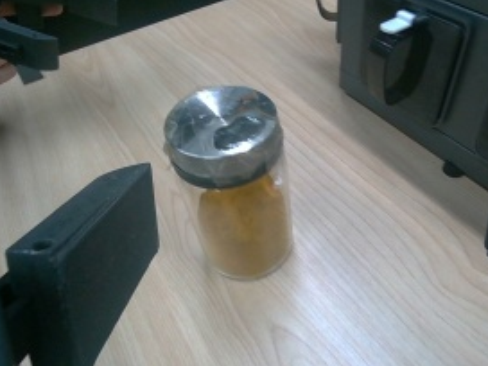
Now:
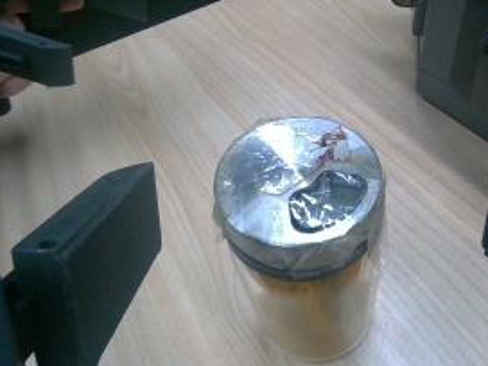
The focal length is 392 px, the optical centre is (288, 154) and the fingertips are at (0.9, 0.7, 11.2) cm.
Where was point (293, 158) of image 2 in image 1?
[219, 109]
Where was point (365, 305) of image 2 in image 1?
[278, 223]
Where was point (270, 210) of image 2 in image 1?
[201, 139]
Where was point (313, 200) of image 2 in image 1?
[229, 132]
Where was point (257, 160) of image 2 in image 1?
[195, 111]
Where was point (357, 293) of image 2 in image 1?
[270, 209]
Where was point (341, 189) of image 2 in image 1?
[249, 126]
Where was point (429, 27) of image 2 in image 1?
[343, 35]
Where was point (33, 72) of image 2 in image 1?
[26, 58]
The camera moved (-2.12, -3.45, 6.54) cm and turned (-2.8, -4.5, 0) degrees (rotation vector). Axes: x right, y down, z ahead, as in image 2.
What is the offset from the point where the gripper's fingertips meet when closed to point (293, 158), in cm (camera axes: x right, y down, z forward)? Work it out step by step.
Same point in image 1: (219, 109)
Lens distortion: small
With the camera's turn undone = (219, 109) rotated by (2.8, 4.5, 0) degrees = (250, 90)
Disparity in y = 90 - 158 = -68 px
Pixels from centre = 90 - 154 = -64 px
Depth = (focal length · move down - pixels from centre · move ahead) / disparity = (392 · (-3.45) - (-64) · 6.54) / (-68) = (-1352.4 - (-418.56)) / (-68) = -933.84 / (-68) = 13.7 cm
Right of the camera = (x - centre x) · depth / focal length = (293 - 288) · 13.7 / 392 = 0.2 cm
Down from the camera = (y - centre y) · depth / focal length = (158 - 154) · 13.7 / 392 = 0.1 cm
Offset = (right, down, depth) - fingertips = (0.2, 0.1, 13.7) - (0.9, 0.7, 11.2) = (-0.7, -0.6, 2.5) cm
Between the fingers? no
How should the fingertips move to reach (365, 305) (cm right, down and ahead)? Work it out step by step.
Same point in image 1: (278, 223)
Lens distortion: small
With the camera's turn undone = (278, 223) rotated by (2.8, 4.5, 0) degrees = (309, 203)
Disparity in y = 203 - 305 = -102 px
Pixels from centre = 203 - 154 = 49 px
Depth = (focal length · move down - pixels from centre · move ahead) / disparity = (392 · (-3.45) - 49 · 6.54) / (-102) = (-1352.4 - 320.46) / (-102) = -1672.86 / (-102) = 16.4 cm
Right of the camera = (x - centre x) · depth / focal length = (365 - 288) · 16.4 / 392 = 3.2 cm
Down from the camera = (y - centre y) · depth / focal length = (305 - 154) · 16.4 / 392 = 6.3 cm
Offset = (right, down, depth) - fingertips = (3.2, 6.3, 16.4) - (0.9, 0.7, 11.2) = (2.3, 5.6, 5.2) cm
Between the fingers? no
